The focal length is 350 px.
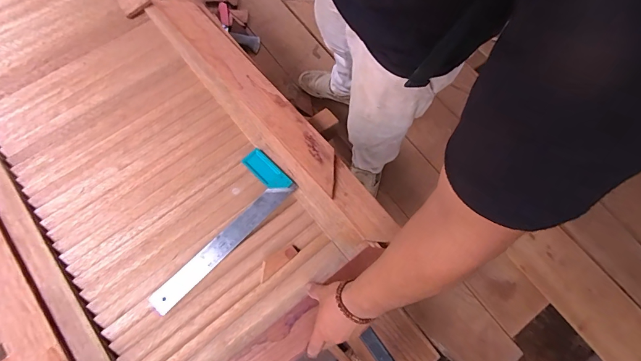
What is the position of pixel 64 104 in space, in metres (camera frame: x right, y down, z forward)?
(-0.505, -0.151, 0.726)

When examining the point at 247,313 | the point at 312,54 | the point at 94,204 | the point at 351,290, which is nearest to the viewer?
the point at 351,290

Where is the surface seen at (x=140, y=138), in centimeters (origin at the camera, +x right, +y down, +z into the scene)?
(-34.6, -8.1, 70.1)

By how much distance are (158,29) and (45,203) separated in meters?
0.427

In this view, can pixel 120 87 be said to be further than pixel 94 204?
Yes

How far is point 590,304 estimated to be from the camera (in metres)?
1.029

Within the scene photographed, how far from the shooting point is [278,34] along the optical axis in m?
1.410

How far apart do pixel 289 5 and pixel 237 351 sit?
4.413ft

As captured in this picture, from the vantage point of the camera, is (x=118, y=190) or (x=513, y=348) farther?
(x=513, y=348)

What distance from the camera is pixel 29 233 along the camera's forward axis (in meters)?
0.622

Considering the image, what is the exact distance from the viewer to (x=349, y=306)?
463 millimetres

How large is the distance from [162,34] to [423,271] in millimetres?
764

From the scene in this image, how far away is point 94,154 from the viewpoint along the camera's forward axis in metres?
0.688

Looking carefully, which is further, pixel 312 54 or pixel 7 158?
pixel 312 54

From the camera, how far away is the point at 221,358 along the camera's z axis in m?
0.549

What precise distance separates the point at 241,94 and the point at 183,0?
0.920 ft

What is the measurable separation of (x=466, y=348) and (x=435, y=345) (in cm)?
8.9

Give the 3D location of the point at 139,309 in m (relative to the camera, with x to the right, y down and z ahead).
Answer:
(-0.291, 0.208, 0.591)

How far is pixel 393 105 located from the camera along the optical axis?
0.580 m

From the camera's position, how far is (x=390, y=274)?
0.367 metres

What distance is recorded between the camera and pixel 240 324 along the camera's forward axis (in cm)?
57.4

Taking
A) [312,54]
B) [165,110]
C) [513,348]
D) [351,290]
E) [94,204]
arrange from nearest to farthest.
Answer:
1. [351,290]
2. [94,204]
3. [165,110]
4. [513,348]
5. [312,54]

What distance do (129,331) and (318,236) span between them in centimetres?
33.2
